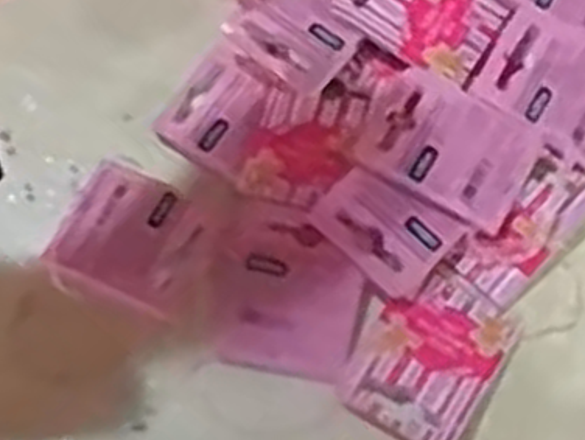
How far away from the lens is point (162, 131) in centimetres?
44.4

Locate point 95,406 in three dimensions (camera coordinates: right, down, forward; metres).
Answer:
(-0.068, 0.064, 0.410)

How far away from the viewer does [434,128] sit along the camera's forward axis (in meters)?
0.424

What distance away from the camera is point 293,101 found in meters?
0.438

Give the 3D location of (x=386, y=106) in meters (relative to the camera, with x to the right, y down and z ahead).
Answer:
(0.034, -0.042, 0.432)

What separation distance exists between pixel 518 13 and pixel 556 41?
0.018m

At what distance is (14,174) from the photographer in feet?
1.441

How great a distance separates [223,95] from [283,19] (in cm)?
3.7

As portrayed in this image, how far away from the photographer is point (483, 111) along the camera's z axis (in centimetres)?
43.0

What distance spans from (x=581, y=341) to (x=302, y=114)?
0.130 m

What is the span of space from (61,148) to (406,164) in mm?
130

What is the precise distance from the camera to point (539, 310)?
0.421 metres

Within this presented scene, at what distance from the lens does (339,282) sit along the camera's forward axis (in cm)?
42.0

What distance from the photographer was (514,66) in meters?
0.442

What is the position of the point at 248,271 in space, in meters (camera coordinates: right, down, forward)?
(-0.016, 0.018, 0.420)

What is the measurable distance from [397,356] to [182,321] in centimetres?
7.6

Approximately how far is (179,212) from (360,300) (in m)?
0.072

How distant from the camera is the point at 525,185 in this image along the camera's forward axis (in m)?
0.427
